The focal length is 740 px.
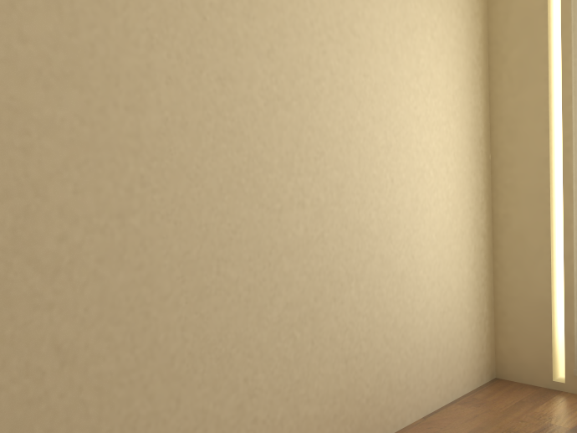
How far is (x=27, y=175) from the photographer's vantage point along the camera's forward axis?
227cm

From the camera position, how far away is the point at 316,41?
324 centimetres

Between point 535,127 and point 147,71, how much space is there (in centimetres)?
245

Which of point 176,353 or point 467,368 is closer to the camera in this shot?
point 176,353

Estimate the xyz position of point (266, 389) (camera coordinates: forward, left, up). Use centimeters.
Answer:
(308, 9, -72)

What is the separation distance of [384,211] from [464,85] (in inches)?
39.2

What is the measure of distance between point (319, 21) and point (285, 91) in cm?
38

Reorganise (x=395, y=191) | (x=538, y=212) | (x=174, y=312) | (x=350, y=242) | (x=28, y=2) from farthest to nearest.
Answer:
(x=538, y=212), (x=395, y=191), (x=350, y=242), (x=174, y=312), (x=28, y=2)

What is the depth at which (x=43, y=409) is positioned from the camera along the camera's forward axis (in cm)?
233

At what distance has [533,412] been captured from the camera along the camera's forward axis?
3.96 metres

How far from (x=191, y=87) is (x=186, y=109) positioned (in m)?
0.09

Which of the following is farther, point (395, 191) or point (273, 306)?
point (395, 191)

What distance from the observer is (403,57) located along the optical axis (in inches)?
146

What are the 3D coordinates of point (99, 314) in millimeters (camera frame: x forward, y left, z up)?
(2473, 641, -331)

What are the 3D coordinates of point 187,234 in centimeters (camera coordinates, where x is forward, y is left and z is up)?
(275, 38, -7)

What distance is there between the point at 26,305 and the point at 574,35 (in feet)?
10.2

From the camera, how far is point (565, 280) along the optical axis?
4.17 m

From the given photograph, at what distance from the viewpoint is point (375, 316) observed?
362 cm

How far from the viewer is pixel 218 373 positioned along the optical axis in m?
2.88

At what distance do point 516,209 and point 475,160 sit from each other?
0.38 meters

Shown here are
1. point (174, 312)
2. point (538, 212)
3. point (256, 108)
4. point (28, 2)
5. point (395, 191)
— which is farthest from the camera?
point (538, 212)

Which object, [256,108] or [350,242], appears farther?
[350,242]

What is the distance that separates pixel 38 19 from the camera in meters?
2.28
